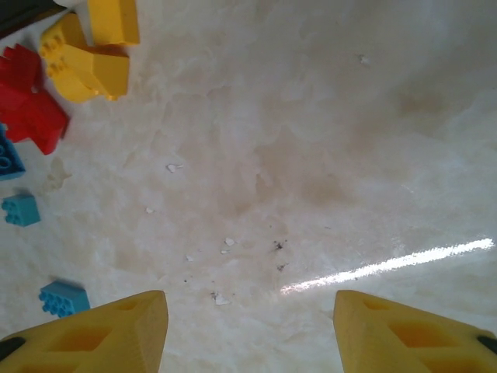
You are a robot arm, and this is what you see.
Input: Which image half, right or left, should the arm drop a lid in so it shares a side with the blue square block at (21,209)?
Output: left
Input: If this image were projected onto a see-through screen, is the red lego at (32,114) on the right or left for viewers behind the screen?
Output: right
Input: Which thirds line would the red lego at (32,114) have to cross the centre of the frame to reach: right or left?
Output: right
